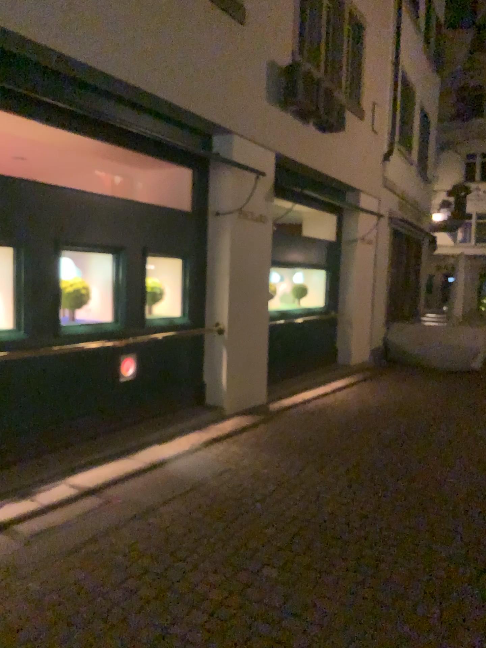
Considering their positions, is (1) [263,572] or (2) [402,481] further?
(2) [402,481]

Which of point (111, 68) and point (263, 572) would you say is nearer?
point (263, 572)

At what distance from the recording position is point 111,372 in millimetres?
4992

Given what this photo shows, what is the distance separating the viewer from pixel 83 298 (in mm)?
4641

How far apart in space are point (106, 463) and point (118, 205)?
7.37ft

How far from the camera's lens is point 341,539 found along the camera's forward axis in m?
3.40

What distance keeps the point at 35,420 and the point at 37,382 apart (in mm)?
299

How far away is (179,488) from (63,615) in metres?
1.53

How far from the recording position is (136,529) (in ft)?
11.0

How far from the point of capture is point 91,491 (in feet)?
12.5

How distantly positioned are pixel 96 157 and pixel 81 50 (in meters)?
0.95

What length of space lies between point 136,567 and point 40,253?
2.45m

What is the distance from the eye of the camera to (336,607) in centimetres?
270

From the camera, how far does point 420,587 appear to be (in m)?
2.90

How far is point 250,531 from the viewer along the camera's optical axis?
135 inches

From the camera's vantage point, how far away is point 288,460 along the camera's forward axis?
475 cm

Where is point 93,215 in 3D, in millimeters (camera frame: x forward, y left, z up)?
(4656, 1262, 866)

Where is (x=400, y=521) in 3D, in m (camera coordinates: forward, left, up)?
(3.70, -1.07, -1.38)

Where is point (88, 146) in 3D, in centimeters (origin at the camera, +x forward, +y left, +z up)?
(467, 131, 145)

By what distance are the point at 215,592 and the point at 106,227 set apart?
10.3 ft
